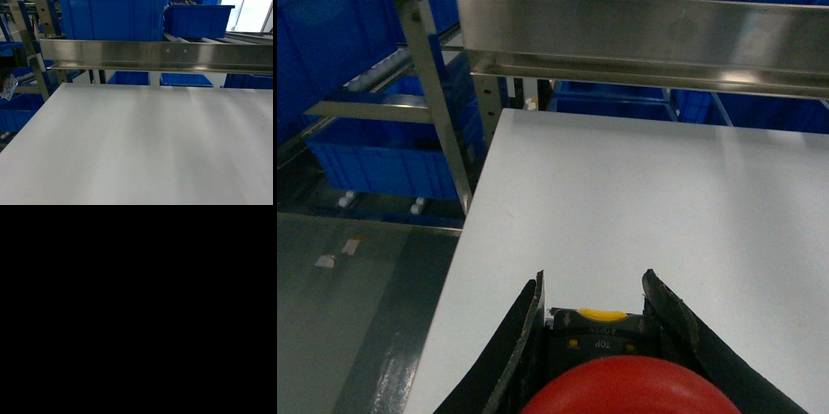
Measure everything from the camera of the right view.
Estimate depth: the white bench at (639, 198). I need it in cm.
Its depth is about 43.3cm.

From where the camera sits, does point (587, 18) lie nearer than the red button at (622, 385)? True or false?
false

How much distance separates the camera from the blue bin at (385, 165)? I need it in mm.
The camera is 984mm from the blue bin at (385, 165).

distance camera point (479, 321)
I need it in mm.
About 336mm from the camera.

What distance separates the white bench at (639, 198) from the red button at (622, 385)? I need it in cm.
That's roughly 38.7cm.

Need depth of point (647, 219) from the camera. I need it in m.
Around 0.413m.

